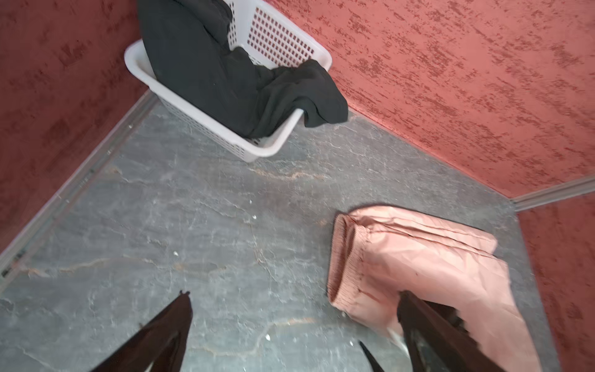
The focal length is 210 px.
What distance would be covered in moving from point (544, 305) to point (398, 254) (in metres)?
0.570

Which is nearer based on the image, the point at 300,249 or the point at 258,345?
the point at 258,345

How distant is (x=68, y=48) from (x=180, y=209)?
24.2cm

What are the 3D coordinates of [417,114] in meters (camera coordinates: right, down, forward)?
(0.361, -0.195, 0.619)

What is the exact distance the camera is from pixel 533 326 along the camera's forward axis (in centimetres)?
56.1

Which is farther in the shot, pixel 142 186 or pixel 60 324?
pixel 142 186

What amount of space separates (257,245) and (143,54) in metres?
0.338

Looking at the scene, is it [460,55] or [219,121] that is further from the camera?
[460,55]

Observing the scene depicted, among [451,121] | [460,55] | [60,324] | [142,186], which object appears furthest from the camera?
[451,121]

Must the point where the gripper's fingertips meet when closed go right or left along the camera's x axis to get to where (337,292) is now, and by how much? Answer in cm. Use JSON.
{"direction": "right", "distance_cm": 7.5}

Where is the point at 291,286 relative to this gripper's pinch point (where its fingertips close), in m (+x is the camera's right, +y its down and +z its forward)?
(-0.006, 0.118, 0.280)

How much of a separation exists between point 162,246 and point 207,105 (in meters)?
0.230

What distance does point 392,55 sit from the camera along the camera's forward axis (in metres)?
0.511

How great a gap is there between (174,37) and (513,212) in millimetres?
1081

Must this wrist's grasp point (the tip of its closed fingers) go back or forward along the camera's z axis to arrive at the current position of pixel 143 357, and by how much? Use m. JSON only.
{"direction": "back", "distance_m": 0.028}

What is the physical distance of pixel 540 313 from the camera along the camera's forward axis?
1.943 feet

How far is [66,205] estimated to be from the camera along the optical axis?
1.002 ft

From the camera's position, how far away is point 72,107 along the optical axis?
0.308 metres

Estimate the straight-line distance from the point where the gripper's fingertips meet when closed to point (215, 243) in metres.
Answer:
0.297

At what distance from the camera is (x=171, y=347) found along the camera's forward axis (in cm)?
8.2

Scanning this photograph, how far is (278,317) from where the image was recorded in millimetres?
347

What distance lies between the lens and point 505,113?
54.9 centimetres

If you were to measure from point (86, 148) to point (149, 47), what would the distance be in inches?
7.59

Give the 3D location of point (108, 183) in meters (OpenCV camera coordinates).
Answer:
(-0.297, -0.002, 0.333)

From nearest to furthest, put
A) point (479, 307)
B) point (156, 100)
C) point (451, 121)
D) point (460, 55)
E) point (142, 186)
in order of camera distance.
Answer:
1. point (142, 186)
2. point (156, 100)
3. point (460, 55)
4. point (479, 307)
5. point (451, 121)

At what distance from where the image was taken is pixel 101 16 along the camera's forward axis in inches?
11.64

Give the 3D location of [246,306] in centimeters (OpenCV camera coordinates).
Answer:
(-7.8, 18.2, 33.7)
